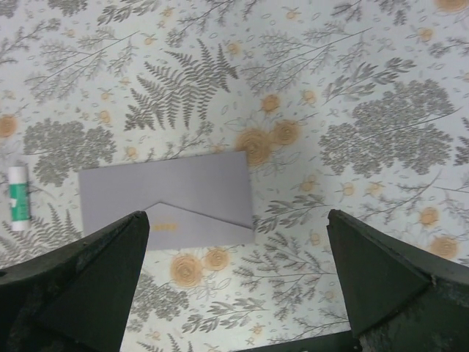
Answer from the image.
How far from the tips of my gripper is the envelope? 25.6 cm
